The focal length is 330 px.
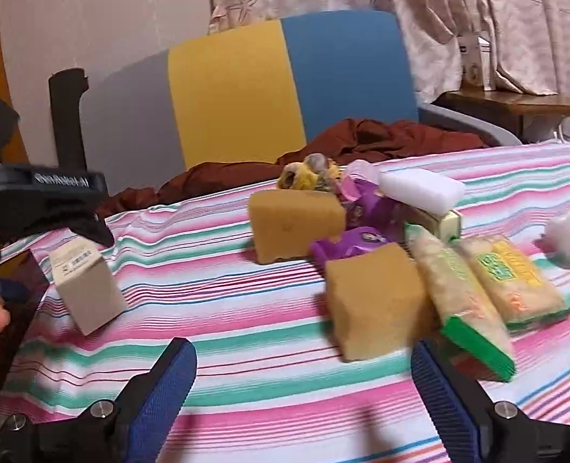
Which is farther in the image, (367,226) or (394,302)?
(367,226)

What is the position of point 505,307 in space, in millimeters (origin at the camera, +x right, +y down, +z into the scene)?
(130, 44, 161)

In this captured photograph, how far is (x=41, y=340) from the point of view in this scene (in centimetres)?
23.4

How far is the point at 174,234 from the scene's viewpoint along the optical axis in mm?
383

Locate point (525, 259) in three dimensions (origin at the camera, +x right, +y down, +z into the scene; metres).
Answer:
(0.174, 0.018, 0.194)

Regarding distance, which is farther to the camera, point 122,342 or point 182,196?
point 182,196

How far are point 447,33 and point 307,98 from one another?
0.648 meters

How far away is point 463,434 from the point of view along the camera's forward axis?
2.50 inches

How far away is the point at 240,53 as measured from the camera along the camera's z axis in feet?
2.989

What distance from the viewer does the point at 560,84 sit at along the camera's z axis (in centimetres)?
98.8

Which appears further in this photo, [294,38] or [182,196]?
[294,38]

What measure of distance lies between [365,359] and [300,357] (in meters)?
0.039

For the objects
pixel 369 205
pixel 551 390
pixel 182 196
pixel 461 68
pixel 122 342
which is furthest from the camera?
pixel 461 68

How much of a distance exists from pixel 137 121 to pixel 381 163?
834mm

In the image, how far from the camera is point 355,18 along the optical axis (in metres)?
0.896

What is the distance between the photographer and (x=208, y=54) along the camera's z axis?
916mm

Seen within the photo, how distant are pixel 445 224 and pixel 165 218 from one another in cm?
37.1

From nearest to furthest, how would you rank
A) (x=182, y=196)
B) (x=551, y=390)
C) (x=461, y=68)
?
(x=551, y=390) → (x=182, y=196) → (x=461, y=68)

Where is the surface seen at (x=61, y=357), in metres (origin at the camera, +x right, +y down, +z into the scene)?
(-0.192, 0.103, 0.218)

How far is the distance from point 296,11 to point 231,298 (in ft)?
3.786

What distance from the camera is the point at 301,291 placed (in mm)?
248

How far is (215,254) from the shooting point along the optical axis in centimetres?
32.3

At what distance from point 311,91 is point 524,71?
0.889 meters
